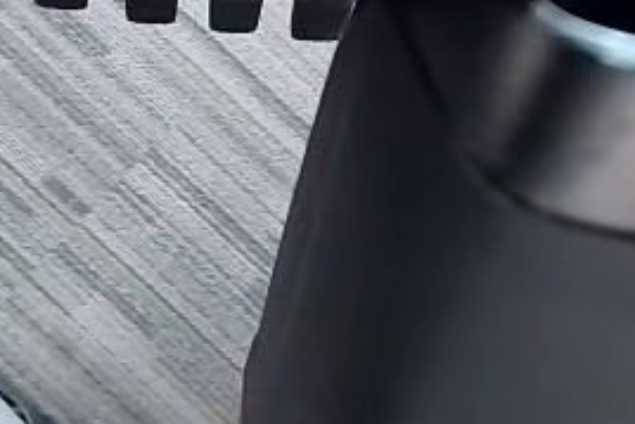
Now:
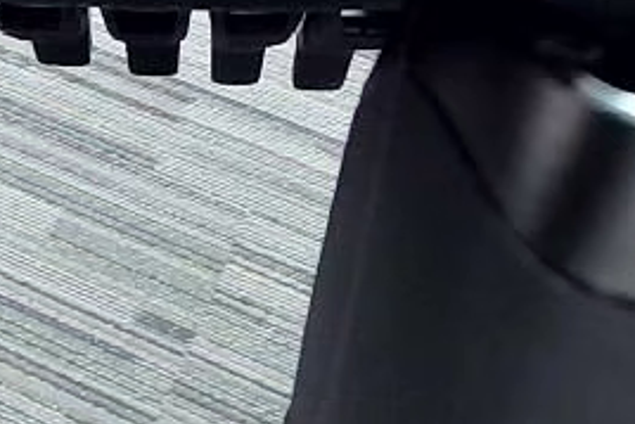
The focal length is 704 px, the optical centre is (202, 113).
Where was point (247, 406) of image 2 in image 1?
[114, 284]
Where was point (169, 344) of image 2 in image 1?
[65, 212]
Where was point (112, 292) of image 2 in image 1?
[30, 151]
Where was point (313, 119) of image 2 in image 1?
[258, 64]
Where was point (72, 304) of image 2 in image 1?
out of view
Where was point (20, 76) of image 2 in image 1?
out of view
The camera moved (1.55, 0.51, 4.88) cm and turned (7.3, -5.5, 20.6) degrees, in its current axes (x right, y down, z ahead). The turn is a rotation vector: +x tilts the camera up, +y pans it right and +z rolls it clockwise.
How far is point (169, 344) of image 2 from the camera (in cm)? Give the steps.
Match in image 1: (65, 212)
Lens distortion: small
Corrected for the turn = (65, 212) rotated by (-7.3, 5.5, -20.6) degrees = (190, 333)
Shift in x = 190 - 169 = 21 px
Pixels from centre = 190 - 202 = -12 px
Depth = (focal length * move right - pixels from centre * move ahead) / shift = (704 * 1.55 - (-12) * 4.88) / 21 = (1091.2 - (-58.56)) / 21 = 1149.76 / 21 = 54.8 cm
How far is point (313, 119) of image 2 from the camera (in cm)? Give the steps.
Match in image 1: (258, 64)
Lens distortion: small
Corrected for the turn = (258, 64) rotated by (-7.3, 5.5, -20.6) degrees = (320, 123)
Shift in x = 320 - 313 = 7 px, too small to triangulate
Estimated depth ≈ 64.9 cm
